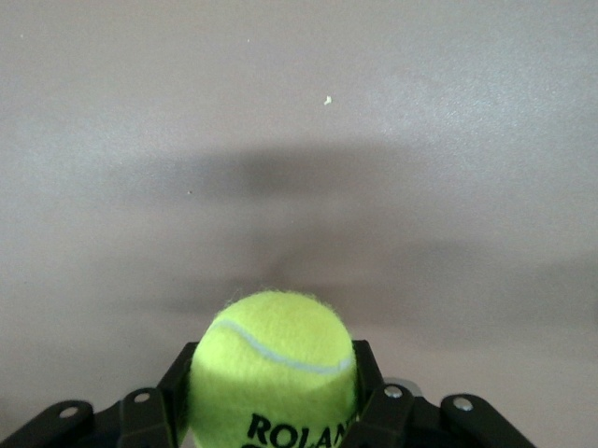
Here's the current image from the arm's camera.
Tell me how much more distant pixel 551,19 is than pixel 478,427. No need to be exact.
~8 cm
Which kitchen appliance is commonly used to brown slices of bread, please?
A toaster
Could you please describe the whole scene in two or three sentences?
A bright yellow-green tennis ball sits between the black fingers of a gripper at the bottom of the view. Behind it is a plain, greyish surface with soft shadows and a few tiny pale specks.
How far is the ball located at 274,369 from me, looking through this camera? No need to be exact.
~11 cm
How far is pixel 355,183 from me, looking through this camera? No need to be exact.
~22 cm
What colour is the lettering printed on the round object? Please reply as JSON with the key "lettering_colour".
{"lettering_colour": "black"}
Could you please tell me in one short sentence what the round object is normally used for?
It is normally used for playing tennis.
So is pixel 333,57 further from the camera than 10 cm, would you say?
Yes
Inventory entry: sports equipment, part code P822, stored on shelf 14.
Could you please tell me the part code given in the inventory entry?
P822
